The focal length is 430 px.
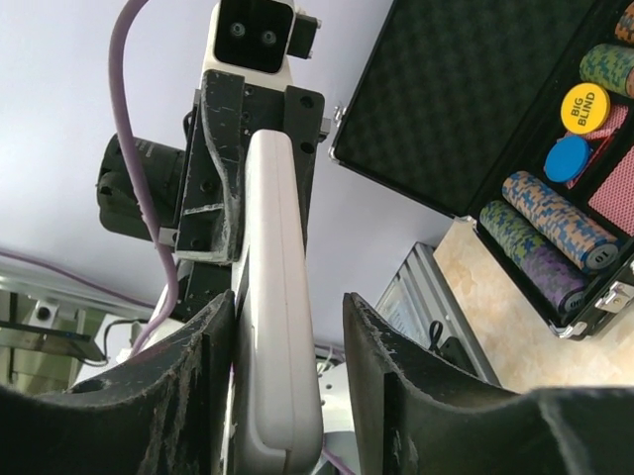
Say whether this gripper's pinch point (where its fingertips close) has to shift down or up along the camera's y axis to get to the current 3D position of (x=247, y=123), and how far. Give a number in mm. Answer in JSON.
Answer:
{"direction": "up", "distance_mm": 84}

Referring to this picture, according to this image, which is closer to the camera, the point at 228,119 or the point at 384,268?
the point at 228,119

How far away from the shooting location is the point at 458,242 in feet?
2.126

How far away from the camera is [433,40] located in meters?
0.511

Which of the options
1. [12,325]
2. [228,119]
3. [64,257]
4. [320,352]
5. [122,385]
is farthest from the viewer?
[320,352]

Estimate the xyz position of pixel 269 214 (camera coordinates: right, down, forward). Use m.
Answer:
(-0.015, -0.007, 0.136)

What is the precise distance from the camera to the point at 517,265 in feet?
1.519

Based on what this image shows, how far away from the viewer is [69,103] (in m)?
0.585

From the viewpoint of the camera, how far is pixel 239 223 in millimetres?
158

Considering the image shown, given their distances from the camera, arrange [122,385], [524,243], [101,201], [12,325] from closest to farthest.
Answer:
[122,385] → [101,201] → [524,243] → [12,325]

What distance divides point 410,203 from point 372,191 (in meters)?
0.070

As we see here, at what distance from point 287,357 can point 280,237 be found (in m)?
0.041

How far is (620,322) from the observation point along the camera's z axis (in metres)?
0.385

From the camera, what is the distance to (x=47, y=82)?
56.8 cm

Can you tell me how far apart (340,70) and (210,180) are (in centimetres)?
43.2

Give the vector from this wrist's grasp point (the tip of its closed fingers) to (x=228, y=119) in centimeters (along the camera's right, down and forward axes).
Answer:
(-3.4, -8.0, 6.2)

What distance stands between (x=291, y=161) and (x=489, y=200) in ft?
1.452

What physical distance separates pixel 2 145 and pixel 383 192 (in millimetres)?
584

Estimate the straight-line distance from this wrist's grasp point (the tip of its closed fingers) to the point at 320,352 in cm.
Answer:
73.5

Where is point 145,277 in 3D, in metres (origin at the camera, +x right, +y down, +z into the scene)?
(-0.309, 0.072, 0.758)

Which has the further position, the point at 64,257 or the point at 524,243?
the point at 64,257

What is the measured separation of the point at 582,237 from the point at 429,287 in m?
0.308

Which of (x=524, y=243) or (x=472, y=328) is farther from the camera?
(x=472, y=328)

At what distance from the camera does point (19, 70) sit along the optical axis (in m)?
0.557

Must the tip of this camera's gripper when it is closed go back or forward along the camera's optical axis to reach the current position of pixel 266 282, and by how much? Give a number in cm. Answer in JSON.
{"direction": "back", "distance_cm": 3.2}

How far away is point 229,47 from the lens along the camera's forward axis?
0.243m

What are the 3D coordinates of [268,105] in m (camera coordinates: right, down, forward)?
(-0.027, -0.074, 0.238)
